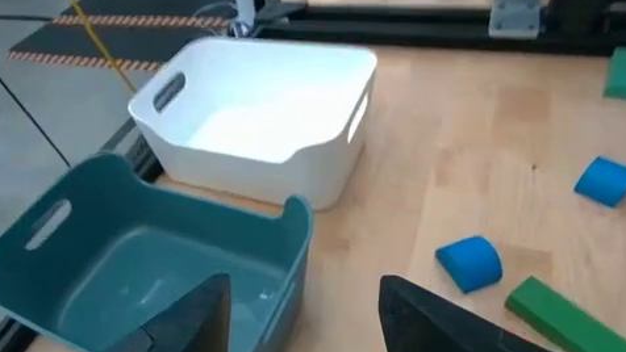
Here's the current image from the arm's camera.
(1) tool tip to the teal tray at (119,242), distance please
(Unit: metres)
Solution: 0.294 m
